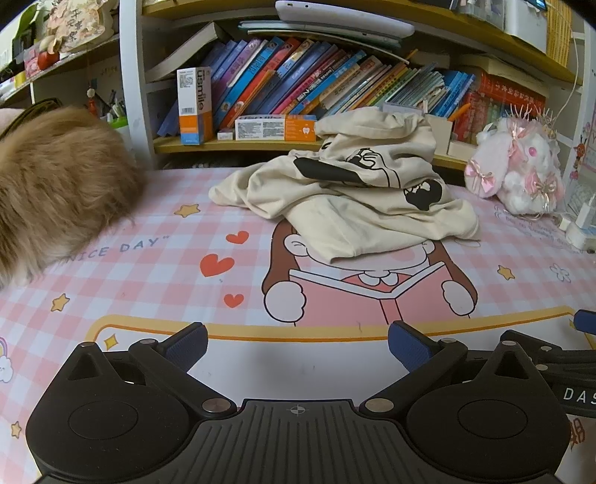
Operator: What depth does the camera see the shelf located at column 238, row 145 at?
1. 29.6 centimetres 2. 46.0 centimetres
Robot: 2
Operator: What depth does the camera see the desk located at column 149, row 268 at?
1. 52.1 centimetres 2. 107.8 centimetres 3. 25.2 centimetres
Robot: 3
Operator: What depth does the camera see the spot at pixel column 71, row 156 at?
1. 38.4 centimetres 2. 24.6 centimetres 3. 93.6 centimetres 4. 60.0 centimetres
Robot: 2
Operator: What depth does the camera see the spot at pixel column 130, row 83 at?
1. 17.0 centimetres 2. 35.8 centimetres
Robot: 2
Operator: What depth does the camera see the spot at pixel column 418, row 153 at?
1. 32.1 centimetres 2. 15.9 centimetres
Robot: 1
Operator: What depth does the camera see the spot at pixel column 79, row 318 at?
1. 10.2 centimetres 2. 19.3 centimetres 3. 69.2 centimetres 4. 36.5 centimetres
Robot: 2
